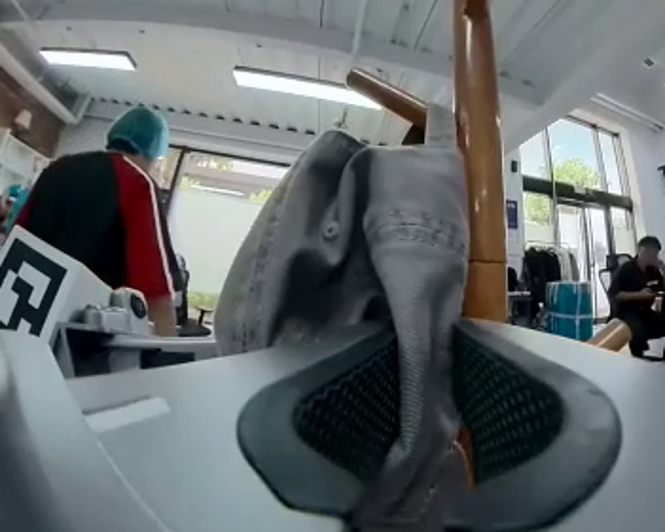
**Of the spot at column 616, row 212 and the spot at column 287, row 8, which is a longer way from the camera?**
the spot at column 616, row 212

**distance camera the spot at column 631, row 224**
3.74 meters

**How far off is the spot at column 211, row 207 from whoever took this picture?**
3.98 meters

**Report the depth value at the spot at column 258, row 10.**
1.63 meters

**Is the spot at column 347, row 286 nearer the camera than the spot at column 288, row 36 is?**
yes

